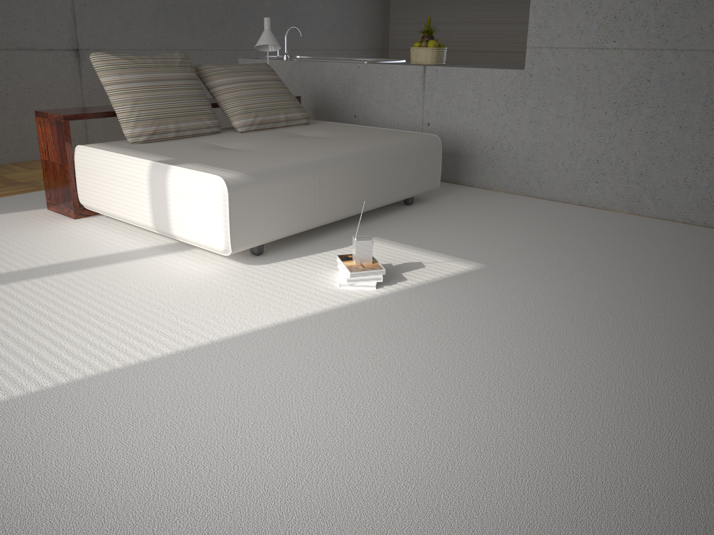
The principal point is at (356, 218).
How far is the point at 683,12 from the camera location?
412cm

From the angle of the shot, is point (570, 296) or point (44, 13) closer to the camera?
point (570, 296)

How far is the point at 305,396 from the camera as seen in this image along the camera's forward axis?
218 cm

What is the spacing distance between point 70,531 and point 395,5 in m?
9.84

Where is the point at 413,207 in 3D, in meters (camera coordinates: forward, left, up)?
(4.68, -0.43, 0.08)

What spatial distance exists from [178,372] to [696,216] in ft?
12.2

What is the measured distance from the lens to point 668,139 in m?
4.34

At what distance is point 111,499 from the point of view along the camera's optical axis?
1674 millimetres

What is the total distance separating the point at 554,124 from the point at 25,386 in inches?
158

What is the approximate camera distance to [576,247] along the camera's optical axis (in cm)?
382

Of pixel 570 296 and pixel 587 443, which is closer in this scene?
pixel 587 443

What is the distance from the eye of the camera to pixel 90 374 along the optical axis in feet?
7.53

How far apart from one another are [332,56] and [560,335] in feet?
24.8

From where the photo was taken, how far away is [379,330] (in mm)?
2681

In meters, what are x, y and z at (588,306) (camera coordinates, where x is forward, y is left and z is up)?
(2.96, -1.11, -0.42)

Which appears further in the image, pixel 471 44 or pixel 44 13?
pixel 471 44

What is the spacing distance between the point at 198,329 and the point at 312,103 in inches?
162

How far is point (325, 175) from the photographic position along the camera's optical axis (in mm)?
3787

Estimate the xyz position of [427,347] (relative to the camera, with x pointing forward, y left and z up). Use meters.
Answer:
(2.53, -0.29, -0.53)

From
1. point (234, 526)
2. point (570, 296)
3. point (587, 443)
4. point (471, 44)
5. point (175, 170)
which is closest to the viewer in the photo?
point (234, 526)

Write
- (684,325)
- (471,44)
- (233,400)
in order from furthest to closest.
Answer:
(471,44) → (684,325) → (233,400)

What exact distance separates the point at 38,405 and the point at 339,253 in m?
1.88

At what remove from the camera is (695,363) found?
2441mm
